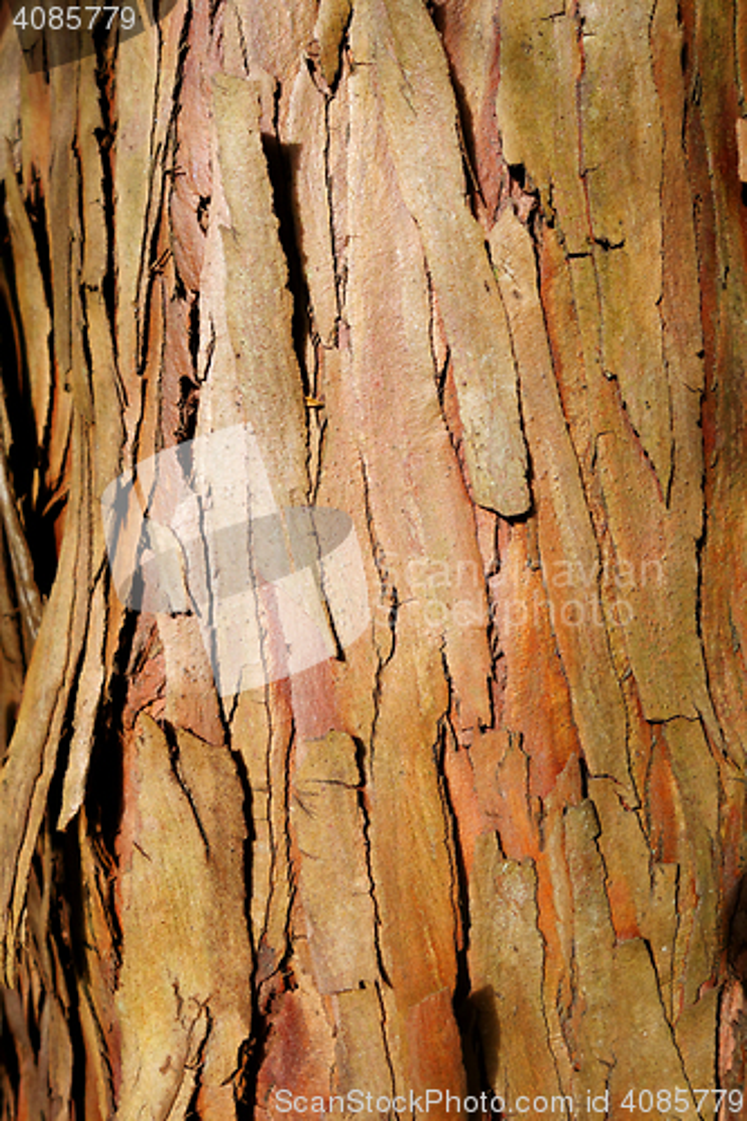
Find out if the flaking bark piece at x=335, y=866 is farther than 30in from the camera No
Tell me the distance between the camera and point x=517, y=63. I'd say 14.4in.
Looking at this photo, what's the depth of point x=400, y=274? Point x=400, y=274 sits about 14.5in away.
